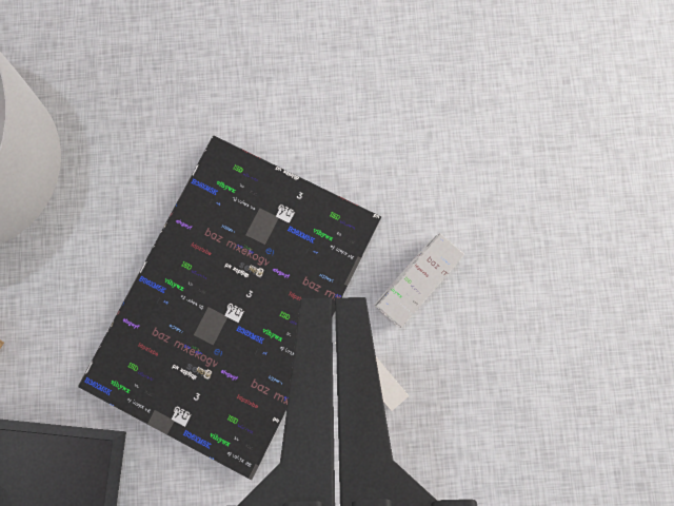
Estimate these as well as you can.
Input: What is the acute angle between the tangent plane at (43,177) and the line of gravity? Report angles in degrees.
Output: 16 degrees
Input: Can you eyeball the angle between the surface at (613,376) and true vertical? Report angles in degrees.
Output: 90 degrees
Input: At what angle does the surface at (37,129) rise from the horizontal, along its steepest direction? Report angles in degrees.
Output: 75 degrees
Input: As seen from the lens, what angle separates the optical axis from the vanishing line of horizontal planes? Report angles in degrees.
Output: 84 degrees
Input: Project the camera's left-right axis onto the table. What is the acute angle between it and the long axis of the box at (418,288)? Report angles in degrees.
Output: 48 degrees
